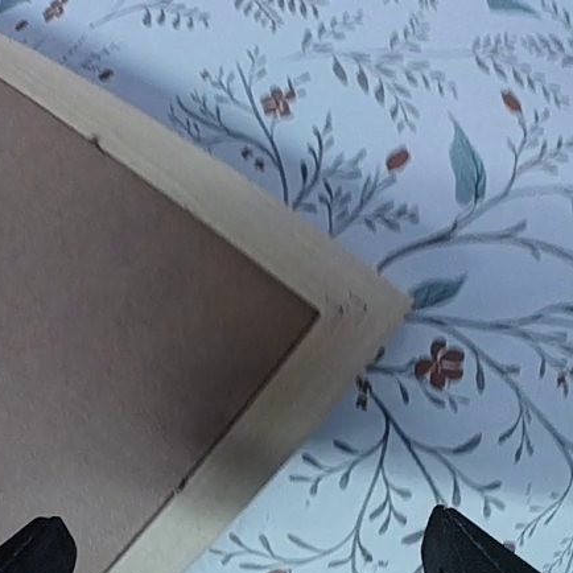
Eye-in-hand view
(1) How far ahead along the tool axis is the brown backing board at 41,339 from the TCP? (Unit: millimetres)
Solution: About 69 mm.
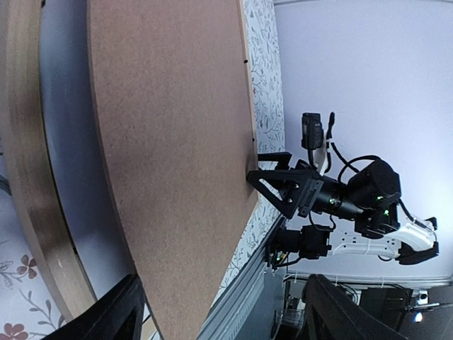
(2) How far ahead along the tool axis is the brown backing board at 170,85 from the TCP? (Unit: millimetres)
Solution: About 108 mm.
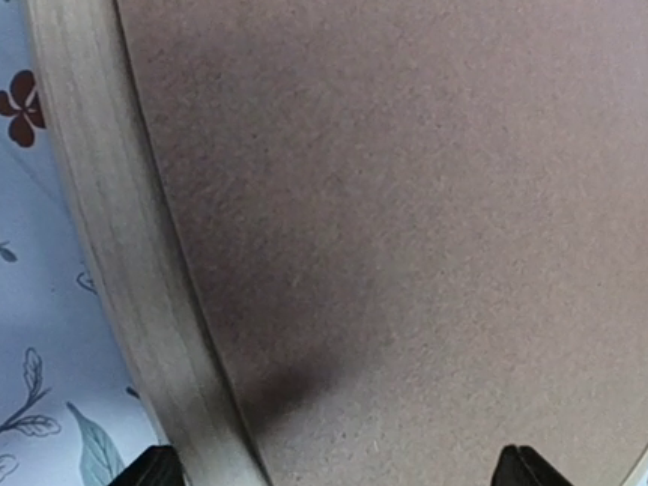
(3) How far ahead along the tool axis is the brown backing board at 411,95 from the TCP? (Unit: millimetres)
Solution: About 79 mm.
